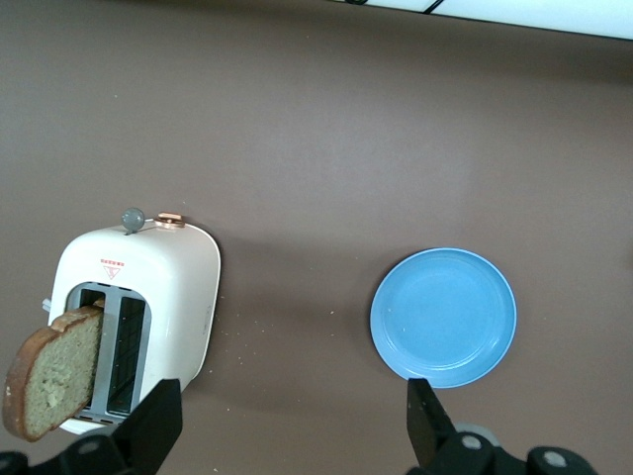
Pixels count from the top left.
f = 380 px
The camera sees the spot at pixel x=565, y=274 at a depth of 53.5 cm.
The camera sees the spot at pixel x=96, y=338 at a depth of 39.4 cm.
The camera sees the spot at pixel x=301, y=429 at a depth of 56.6 cm.
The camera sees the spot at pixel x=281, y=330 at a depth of 54.9 cm.
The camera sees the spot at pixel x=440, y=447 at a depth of 10.8 cm.
